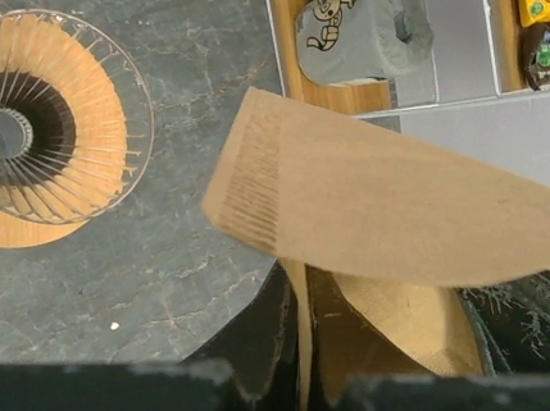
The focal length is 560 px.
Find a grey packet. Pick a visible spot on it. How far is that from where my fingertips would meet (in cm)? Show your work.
Where the fingertips would meet: pixel (300, 266), depth ≈ 14.9 cm
Grey packet: pixel (364, 36), depth ≈ 55.6 cm
Ahead = object depth − fingertip depth = 55.6 − 14.9 = 40.7 cm
Right of the fingertips ≈ 5.9 cm
Down from the fingertips ≈ -18.0 cm
Distance = √(ahead² + right² + down²) = √(40.7² + 5.9² + (-18.0)²) = 44.9 cm
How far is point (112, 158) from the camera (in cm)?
31.6
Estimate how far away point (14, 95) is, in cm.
28.3
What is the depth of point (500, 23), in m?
0.461
